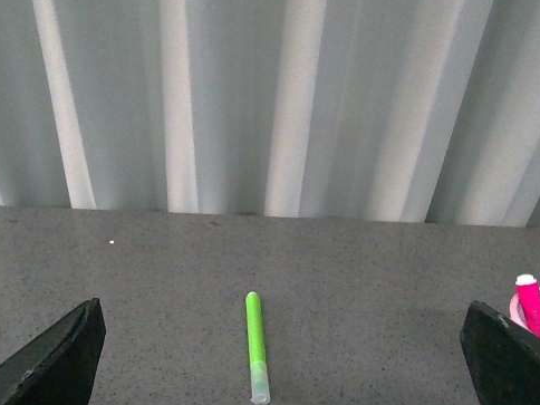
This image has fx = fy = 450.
* **the pink pen L/R of the fingertips:** right
* **approach-axis distance from the jaw tips to the pink pen (metres):** 0.221
